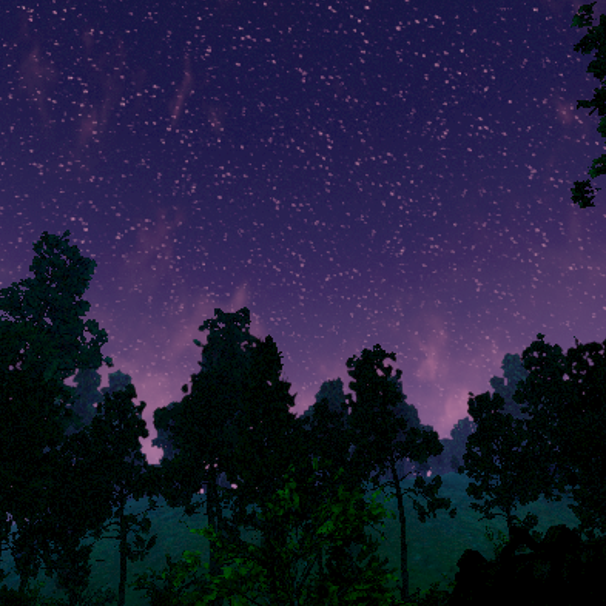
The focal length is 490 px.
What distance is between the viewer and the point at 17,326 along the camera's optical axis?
62.1 meters

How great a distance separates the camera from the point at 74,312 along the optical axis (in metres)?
74.7

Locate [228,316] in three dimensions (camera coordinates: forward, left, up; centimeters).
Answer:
(7295, 1099, -231)

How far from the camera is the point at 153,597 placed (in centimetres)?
3420

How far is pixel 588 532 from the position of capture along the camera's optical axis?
3523 centimetres

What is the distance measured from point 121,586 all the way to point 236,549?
37747 mm

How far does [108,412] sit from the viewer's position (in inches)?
2281

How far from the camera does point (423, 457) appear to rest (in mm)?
51692

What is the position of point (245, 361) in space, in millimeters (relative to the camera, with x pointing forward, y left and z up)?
(67802, 7953, -8323)

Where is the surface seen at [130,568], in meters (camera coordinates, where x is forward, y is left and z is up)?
(75.91, 27.88, -42.81)

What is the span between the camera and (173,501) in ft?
173

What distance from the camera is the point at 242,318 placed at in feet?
239

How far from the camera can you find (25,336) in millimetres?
61016
